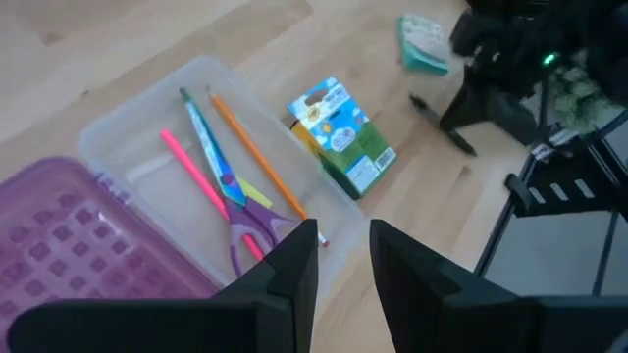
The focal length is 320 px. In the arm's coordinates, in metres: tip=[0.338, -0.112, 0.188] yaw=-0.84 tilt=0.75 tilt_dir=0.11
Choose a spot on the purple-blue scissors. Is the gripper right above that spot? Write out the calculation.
Purple-blue scissors: pixel (257, 218)
Where the gripper would land: (224, 247)
Offset right in the picture ≈ 0.022 m
Offset up in the picture ≈ 0.025 m
Picture right, in the arm's axes = (cos(yaw), sin(yaw)) = (cos(-0.84), sin(-0.84)) = (0.667, -0.745)
Picture up, in the arm's axes = (-sin(yaw), cos(yaw)) = (0.745, 0.667)
Move = offset right × picture right + offset up × picture up = 0.022 × (0.667, -0.745) + 0.025 × (0.745, 0.667) = (0.033, 0.000) m
New position = tip + move = (0.338, -0.112) + (0.033, 0.000) = (0.371, -0.112) m
Length of the move = √(0.033² + 0.000²) = 0.033 m
Lined up (within 0.02 m)? 0.033 ≥ 0.02, so no
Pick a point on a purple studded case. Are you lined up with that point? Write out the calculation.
Purple studded case: pixel (68, 249)
Where the gripper would land: (224, 247)
Offset right in the picture ≈ -0.110 m
Offset up in the picture ≈ -0.003 m
Picture right, in the arm's axes = (cos(yaw), sin(yaw)) = (cos(-0.84), sin(-0.84)) = (0.667, -0.745)
Picture up, in the arm's axes = (-sin(yaw), cos(yaw)) = (0.745, 0.667)
Move = offset right × picture right + offset up × picture up = -0.110 × (0.667, -0.745) + (-0.003) × (0.745, 0.667) = (-0.076, 0.080) m
New position = tip + move = (0.338, -0.112) + (-0.076, 0.080) = (0.262, -0.032) m
Length of the move = √((-0.076)² + 0.080²) = 0.110 m
Lined up (within 0.02 m)? 0.110 ≥ 0.02, so no
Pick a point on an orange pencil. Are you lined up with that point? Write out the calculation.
Orange pencil: pixel (253, 152)
Where the gripper would land: (224, 247)
Offset right in the picture ≈ 0.021 m
Offset up in the picture ≈ 0.089 m
Picture right, in the arm's axes = (cos(yaw), sin(yaw)) = (cos(-0.84), sin(-0.84)) = (0.667, -0.745)
Picture up, in the arm's axes = (-sin(yaw), cos(yaw)) = (0.745, 0.667)
Move = offset right × picture right + offset up × picture up = 0.021 × (0.667, -0.745) + 0.089 × (0.745, 0.667) = (0.080, 0.044) m
New position = tip + move = (0.338, -0.112) + (0.080, 0.044) = (0.418, -0.068) m
Length of the move = √(0.080² + 0.044²) = 0.091 m
Lined up (within 0.02 m)? 0.091 ≥ 0.02, so no
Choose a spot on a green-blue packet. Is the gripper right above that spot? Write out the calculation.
Green-blue packet: pixel (342, 132)
Where the gripper would land: (224, 247)
Offset right in the picture ≈ 0.104 m
Offset up in the picture ≈ 0.115 m
Picture right, in the arm's axes = (cos(yaw), sin(yaw)) = (cos(-0.84), sin(-0.84)) = (0.667, -0.745)
Picture up, in the arm's axes = (-sin(yaw), cos(yaw)) = (0.745, 0.667)
Move = offset right × picture right + offset up × picture up = 0.104 × (0.667, -0.745) + 0.115 × (0.745, 0.667) = (0.155, -0.001) m
New position = tip + move = (0.338, -0.112) + (0.155, -0.001) = (0.493, -0.113) m
Length of the move = √(0.155² + (-0.001)²) = 0.155 m
Lined up (within 0.02 m)? 0.155 ≥ 0.02, so no
